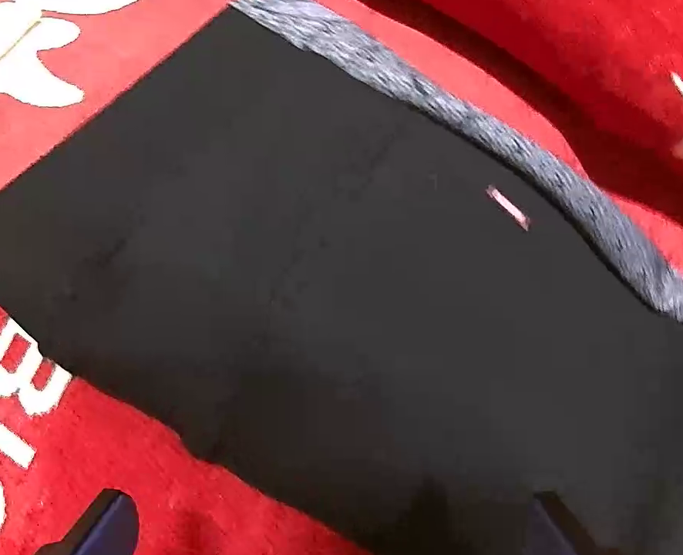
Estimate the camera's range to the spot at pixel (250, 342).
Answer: The depth is 5.8 inches.
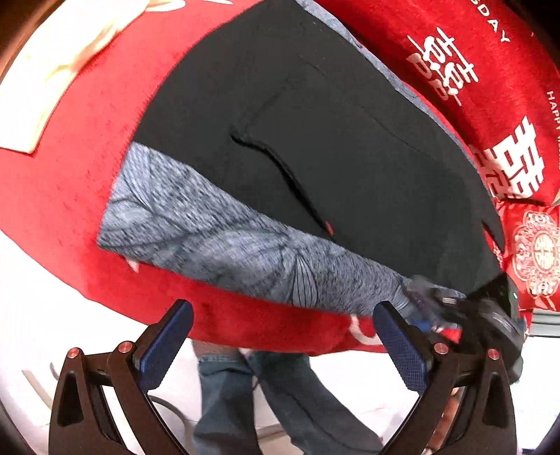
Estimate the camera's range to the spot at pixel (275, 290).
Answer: The depth is 4.6 inches.
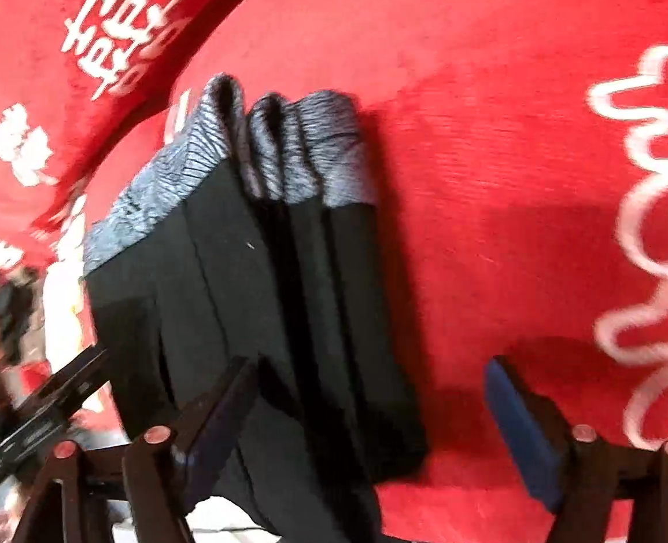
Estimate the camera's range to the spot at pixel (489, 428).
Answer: The depth is 5.2 inches.
